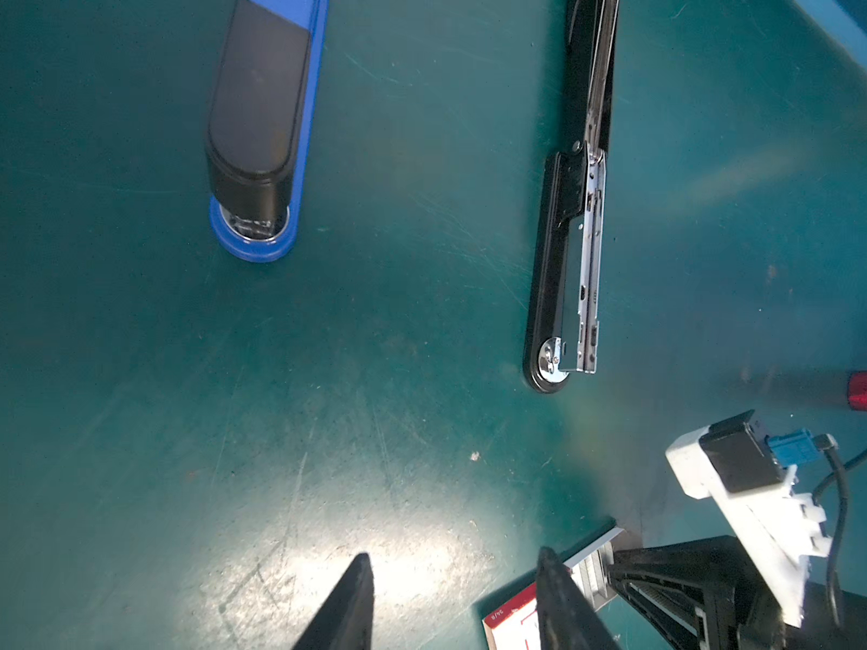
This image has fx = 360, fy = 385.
If the camera faces along -z, as in OpenGL, which would have the smaller z coordinate, the shut blue-and-black stapler at (260, 129) or the black stapler at (569, 253)?
the black stapler
With a left-right mirroring error, which side of the gripper would the shut blue-and-black stapler at (260, 129) show up on in the camera image, left or right?
right
If a scanner bar swept this photo starting at its right side, which would it pass over later, the shut blue-and-black stapler at (260, 129) or the black stapler at (569, 253)?
the shut blue-and-black stapler
If a depth image from this camera shows near things brighter, would the shut blue-and-black stapler at (260, 129) appear darker than the black stapler at (569, 253)?
no
